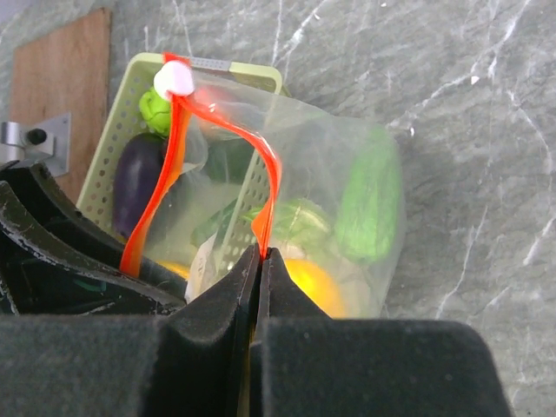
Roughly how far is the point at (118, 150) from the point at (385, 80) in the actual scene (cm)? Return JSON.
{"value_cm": 31.7}
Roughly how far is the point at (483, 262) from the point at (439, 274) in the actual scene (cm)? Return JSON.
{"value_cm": 3.8}
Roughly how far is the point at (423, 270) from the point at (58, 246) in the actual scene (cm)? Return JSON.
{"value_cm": 29.7}
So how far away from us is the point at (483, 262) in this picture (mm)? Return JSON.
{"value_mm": 331}
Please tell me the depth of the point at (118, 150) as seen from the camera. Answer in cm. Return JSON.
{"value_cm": 45.2}
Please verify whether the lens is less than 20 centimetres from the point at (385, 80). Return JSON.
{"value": false}
